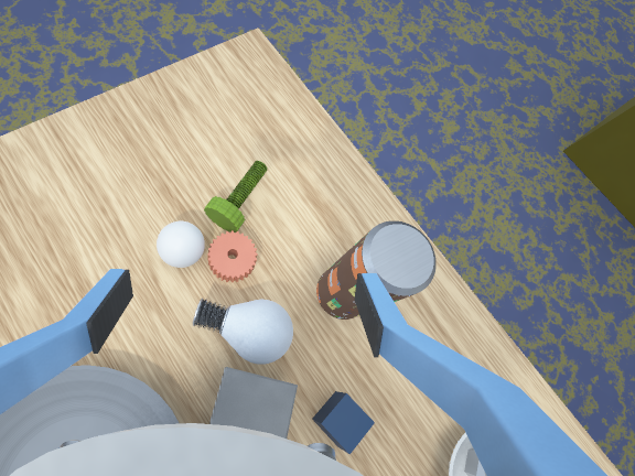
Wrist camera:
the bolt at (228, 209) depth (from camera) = 34.5 cm
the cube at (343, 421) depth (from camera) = 31.5 cm
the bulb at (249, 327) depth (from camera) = 30.1 cm
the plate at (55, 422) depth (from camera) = 28.4 cm
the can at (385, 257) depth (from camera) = 25.9 cm
